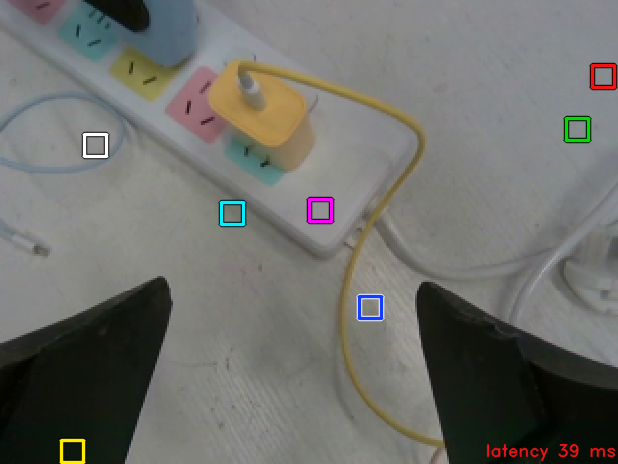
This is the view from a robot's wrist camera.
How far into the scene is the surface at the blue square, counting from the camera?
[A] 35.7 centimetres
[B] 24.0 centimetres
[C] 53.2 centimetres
B
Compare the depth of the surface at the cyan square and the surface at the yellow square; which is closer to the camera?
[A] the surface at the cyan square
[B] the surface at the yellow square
B
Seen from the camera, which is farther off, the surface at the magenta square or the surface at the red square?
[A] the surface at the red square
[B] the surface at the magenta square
A
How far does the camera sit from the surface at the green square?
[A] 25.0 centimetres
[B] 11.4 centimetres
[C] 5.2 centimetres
A
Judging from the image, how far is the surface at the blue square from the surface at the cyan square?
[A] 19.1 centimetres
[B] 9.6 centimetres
B
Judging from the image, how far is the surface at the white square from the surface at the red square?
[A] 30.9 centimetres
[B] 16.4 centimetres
A
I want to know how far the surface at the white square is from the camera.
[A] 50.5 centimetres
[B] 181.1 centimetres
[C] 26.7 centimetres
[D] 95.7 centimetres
C
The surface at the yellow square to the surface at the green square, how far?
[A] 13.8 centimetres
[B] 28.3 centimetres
B
